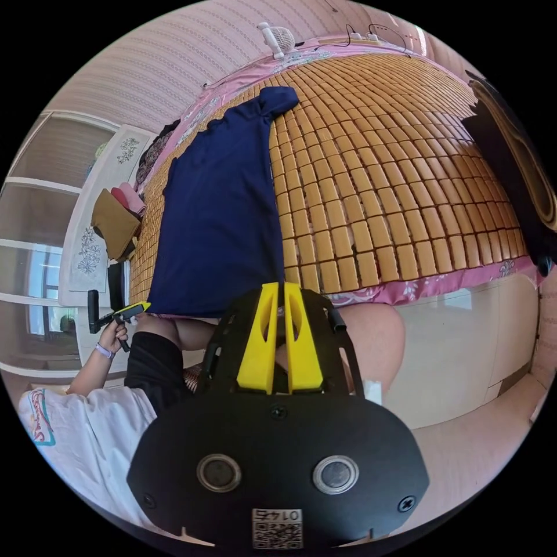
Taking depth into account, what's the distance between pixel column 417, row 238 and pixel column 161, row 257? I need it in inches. 22.1 inches
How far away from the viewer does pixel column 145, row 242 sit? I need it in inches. 19.9 inches
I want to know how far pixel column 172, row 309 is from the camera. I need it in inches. 13.4 inches
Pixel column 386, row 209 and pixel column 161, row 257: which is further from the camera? pixel column 161, row 257
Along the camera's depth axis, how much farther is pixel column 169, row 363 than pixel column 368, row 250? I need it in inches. 7.4 inches
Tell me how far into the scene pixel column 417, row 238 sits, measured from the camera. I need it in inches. 5.4 inches
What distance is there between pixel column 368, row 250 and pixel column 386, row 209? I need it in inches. 2.2 inches
